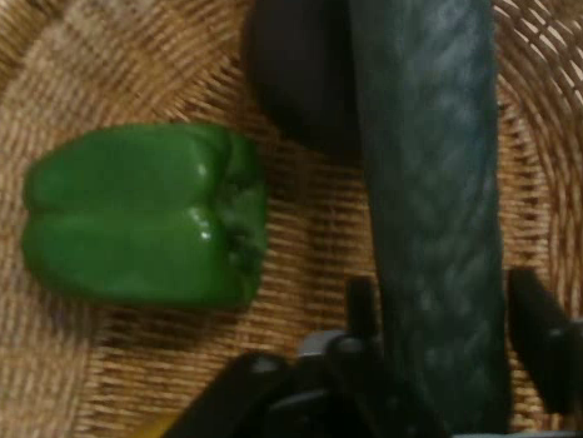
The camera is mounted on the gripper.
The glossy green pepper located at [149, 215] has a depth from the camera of 0.255 metres.
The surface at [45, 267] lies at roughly 0.266 metres from the camera.
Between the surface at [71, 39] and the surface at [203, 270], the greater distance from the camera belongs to the surface at [71, 39].
